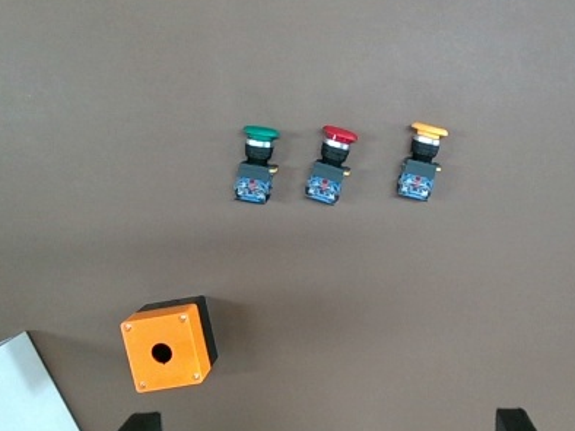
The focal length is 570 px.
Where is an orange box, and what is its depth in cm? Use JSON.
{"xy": [170, 344], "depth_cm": 57.8}
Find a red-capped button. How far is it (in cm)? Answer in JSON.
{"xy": [339, 135], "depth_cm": 58.0}
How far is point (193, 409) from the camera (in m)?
0.655
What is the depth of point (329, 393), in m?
0.651
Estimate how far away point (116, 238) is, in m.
0.626
